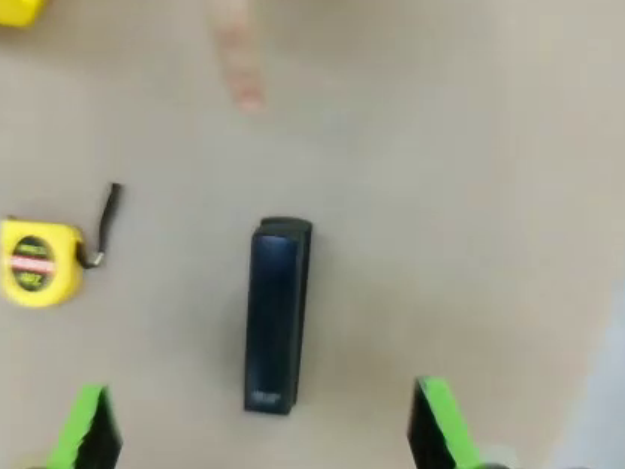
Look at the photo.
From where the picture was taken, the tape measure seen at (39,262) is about 33.3cm away.
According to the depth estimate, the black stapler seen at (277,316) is 29.7cm from the camera.
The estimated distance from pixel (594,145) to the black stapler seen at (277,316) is 24.2cm.
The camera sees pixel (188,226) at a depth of 35.0cm.
